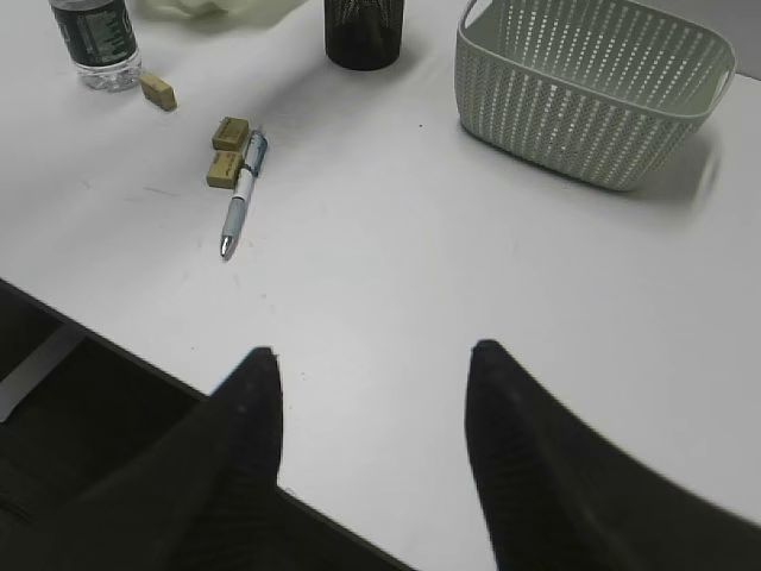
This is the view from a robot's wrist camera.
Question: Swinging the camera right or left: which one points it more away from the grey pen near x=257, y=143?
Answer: right

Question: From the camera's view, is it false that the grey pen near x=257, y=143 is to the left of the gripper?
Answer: no

